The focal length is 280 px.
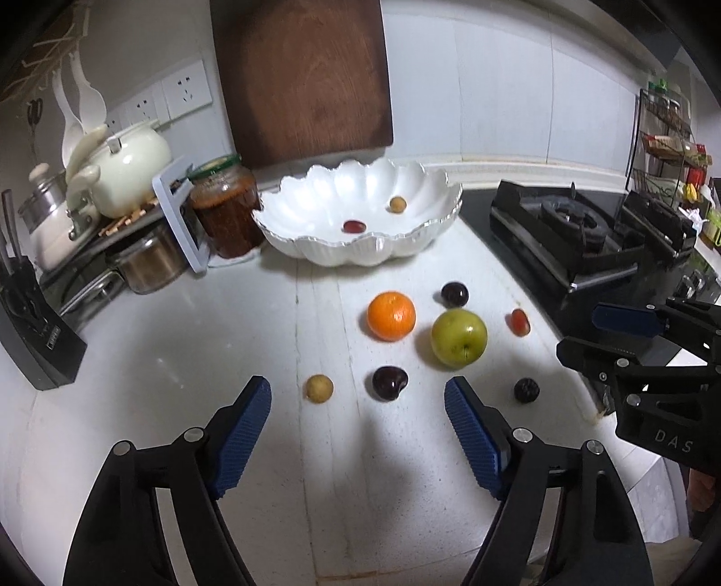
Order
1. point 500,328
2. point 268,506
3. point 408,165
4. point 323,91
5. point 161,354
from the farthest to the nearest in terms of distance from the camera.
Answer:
point 408,165, point 323,91, point 161,354, point 500,328, point 268,506

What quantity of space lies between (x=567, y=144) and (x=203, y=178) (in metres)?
0.789

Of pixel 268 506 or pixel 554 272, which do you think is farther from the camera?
pixel 554 272

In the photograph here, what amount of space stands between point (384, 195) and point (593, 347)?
16.28 inches

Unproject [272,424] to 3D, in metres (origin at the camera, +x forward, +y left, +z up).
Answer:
(0.209, 0.070, -0.099)

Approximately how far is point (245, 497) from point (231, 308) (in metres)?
0.221

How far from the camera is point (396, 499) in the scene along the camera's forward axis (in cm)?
15.8

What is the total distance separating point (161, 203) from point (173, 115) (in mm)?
228

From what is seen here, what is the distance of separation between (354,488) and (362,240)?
0.699 feet

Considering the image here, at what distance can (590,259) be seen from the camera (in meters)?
0.236

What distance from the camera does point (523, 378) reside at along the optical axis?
0.197 meters

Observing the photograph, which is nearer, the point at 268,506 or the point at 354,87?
the point at 268,506

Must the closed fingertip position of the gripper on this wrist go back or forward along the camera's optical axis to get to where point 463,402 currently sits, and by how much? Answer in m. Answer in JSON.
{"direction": "back", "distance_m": 0.036}

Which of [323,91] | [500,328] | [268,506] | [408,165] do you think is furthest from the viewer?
[408,165]

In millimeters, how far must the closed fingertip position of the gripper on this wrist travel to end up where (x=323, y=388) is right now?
90

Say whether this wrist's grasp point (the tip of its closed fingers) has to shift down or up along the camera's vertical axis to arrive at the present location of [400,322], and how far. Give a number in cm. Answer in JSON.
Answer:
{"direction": "up", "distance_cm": 2.1}

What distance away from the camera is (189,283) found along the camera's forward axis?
0.370 m

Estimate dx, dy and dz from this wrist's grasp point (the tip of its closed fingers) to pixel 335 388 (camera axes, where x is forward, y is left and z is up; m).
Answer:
(0.099, 0.019, -0.035)

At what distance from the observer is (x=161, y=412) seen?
0.722 ft

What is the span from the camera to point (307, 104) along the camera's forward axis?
0.355m

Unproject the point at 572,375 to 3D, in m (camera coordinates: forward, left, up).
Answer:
(0.197, -0.203, -0.065)

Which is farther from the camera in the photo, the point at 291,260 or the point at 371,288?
the point at 291,260

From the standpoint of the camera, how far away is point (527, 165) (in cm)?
48.9

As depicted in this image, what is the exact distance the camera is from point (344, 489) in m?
0.167

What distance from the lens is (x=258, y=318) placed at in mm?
299

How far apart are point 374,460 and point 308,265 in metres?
0.252

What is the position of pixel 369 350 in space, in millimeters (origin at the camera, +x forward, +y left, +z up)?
(252, -11, -41)
